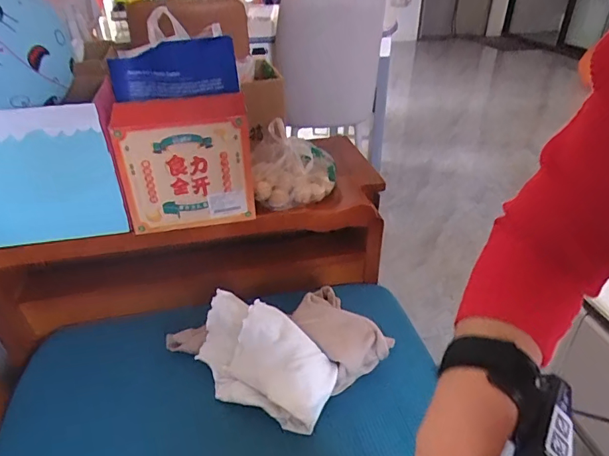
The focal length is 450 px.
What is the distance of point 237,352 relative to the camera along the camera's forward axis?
77.6 cm

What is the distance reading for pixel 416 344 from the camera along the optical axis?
831 mm

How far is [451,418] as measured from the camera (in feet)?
0.99

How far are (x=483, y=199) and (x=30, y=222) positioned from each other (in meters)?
1.93

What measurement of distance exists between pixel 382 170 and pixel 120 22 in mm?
1419

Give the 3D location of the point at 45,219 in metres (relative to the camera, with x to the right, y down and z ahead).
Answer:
(-0.461, -0.015, 0.804)

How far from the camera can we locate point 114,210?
0.81m

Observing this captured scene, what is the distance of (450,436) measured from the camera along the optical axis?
0.30 m

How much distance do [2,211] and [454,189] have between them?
1.98 metres

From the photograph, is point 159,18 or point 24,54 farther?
point 159,18

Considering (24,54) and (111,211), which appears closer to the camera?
(24,54)

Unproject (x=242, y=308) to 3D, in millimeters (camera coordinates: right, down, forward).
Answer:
(-112, 146, 815)

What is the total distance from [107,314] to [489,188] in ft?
6.36

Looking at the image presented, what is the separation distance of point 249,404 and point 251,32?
6.427 ft

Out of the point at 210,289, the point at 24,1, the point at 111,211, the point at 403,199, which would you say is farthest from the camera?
the point at 403,199

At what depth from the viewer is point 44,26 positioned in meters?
0.69

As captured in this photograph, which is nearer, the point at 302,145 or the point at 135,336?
the point at 135,336

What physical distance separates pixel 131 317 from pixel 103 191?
0.982 ft

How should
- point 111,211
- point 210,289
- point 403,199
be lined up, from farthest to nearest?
point 403,199, point 210,289, point 111,211

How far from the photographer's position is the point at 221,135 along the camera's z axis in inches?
30.93

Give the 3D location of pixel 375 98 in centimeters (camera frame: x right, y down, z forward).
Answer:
(33.2, -61.0, 212.2)

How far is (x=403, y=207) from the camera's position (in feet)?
7.14

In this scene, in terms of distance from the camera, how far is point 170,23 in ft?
2.88
